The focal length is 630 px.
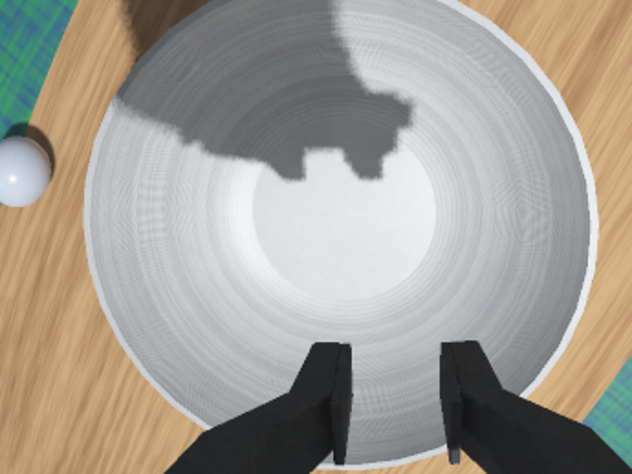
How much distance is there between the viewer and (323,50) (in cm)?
24.0

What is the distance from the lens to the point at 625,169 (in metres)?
0.25

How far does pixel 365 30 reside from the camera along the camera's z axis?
0.23 meters

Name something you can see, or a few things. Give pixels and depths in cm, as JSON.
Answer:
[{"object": "bowl", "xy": [339, 204], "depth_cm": 27.1}, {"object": "ball", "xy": [17, 171], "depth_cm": 26.0}]

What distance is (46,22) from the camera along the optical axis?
0.890 ft

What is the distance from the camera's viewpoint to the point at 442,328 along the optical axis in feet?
0.88

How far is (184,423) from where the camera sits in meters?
0.32

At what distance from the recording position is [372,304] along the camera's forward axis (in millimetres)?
281
